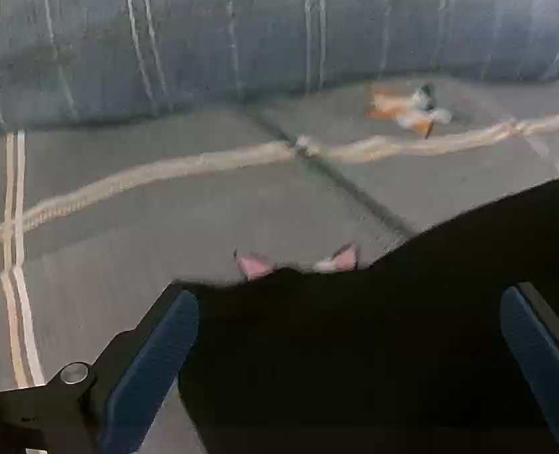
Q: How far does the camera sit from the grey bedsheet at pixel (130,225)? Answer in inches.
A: 10.0
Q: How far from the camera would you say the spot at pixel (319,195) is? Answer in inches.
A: 10.7
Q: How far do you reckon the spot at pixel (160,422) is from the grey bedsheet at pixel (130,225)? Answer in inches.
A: 5.0
